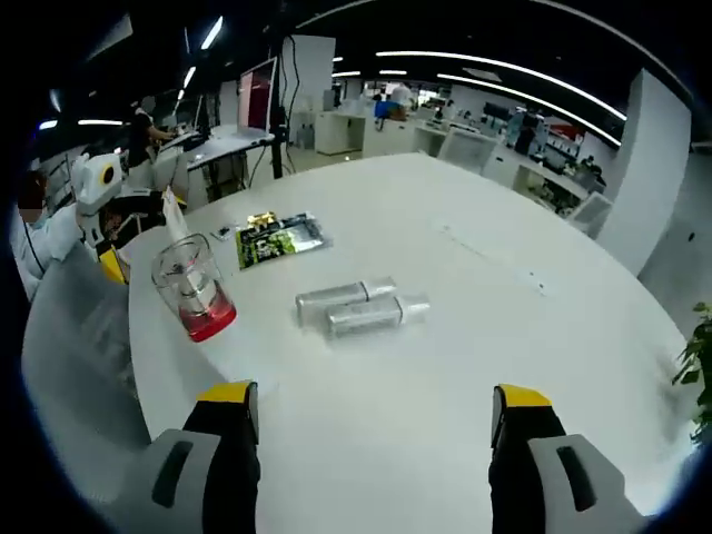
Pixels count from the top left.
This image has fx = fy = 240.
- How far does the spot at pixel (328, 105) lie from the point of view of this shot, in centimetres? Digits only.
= 314.5
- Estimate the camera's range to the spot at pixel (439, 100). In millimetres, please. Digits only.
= 3969
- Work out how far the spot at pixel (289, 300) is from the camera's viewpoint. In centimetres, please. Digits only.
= 29.6
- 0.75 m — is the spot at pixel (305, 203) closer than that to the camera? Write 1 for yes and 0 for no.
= 1
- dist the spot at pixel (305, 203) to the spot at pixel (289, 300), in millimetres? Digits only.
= 295
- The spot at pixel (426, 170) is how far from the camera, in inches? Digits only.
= 30.9
